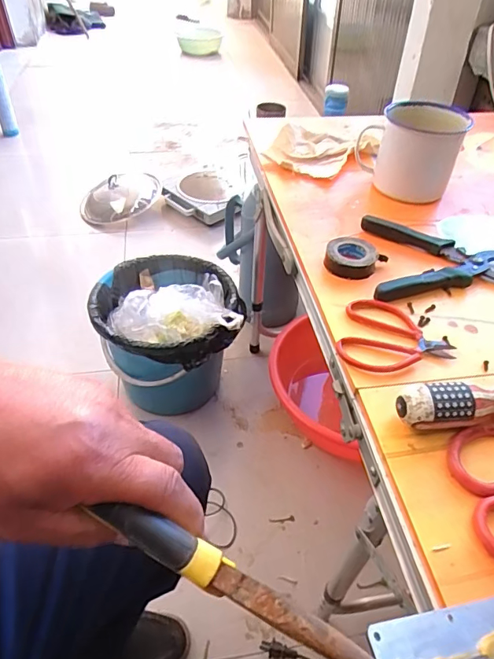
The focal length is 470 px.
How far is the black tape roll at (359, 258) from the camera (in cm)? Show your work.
Opposite edges: (323, 258), (388, 258)
True size: about 6.9 cm
Size in the image = 388 - 323 = 65 px
Distance = focal length * true size / size in the image = 470 * 6.9 / 65 = 49.9 cm
